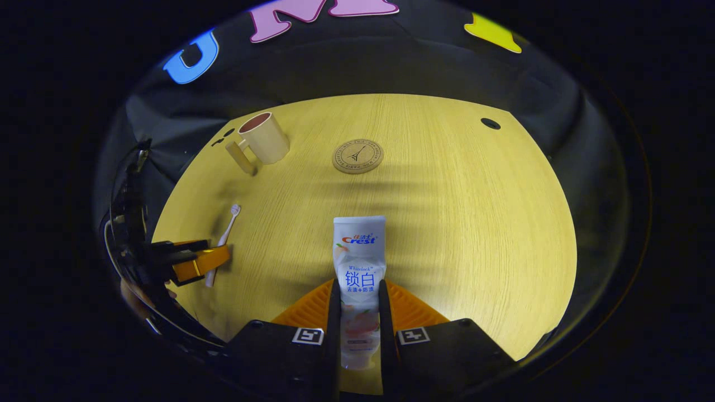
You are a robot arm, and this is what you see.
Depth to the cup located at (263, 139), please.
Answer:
29.6 cm
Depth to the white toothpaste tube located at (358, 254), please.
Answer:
13.3 cm
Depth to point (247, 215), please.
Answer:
28.5 cm
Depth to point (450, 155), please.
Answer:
28.3 cm
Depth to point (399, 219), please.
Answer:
23.7 cm
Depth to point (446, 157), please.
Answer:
28.2 cm
